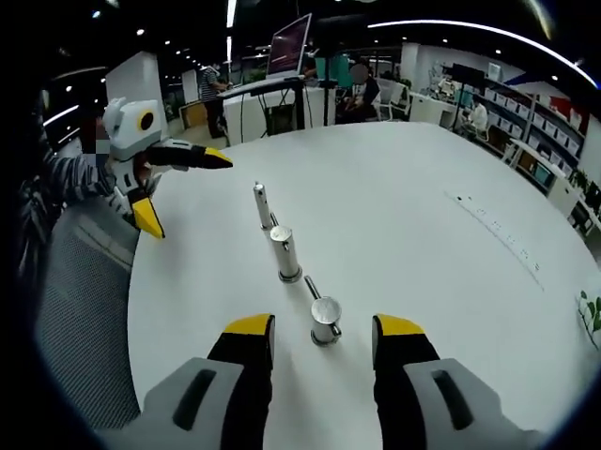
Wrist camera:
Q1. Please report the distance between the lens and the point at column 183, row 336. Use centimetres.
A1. Around 15.5 centimetres.

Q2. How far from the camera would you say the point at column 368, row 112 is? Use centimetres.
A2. The camera is 195.9 centimetres from the point at column 368, row 112.

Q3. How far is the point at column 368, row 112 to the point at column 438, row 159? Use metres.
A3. Roughly 1.950 metres in a straight line.

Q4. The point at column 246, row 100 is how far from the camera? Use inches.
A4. Estimated at 59.1 inches.

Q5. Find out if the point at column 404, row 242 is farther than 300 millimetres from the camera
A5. nope

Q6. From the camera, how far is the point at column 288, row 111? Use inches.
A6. About 80.2 inches.

